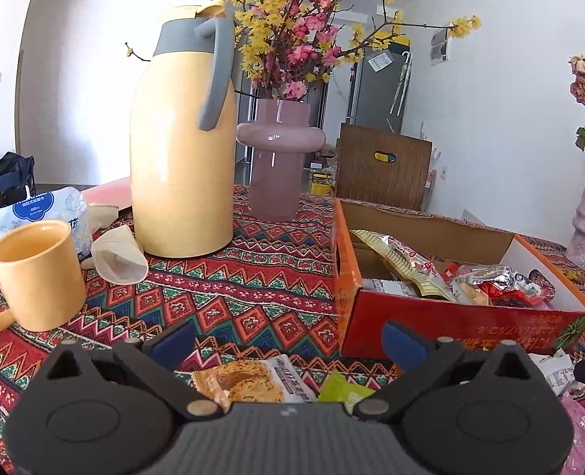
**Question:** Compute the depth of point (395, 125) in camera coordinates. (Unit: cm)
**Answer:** 281.3cm.

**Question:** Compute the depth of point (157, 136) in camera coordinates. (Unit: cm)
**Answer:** 28.1cm.

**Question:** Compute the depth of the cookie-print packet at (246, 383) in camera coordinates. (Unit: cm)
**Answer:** 17.4cm.

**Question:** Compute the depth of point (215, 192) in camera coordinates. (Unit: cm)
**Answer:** 33.5cm.

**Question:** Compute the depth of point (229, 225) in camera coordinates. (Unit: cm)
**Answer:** 38.5cm.

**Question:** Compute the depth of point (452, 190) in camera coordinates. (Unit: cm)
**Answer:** 166.6cm.

